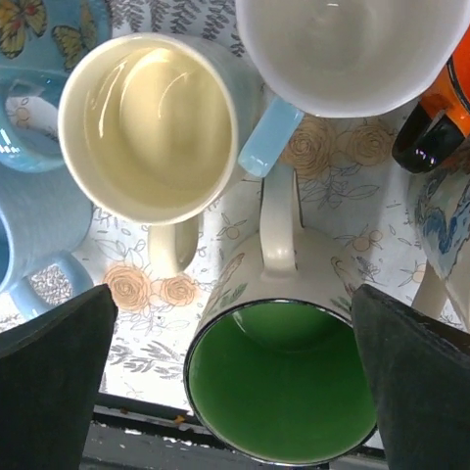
Query: Is the cream mug near (162, 98) located right of the jaws in this frame?
Options: Yes | No
Result: No
Query: If we want the gripper closer to the floral mug near (274, 379), do we nudge it right or left?
Options: left | right
Result: right
Query: vertically in the picture, does the cream mug near (162, 98) go down or up to reach the floral mug near (274, 379)?
Options: up | down
Result: down
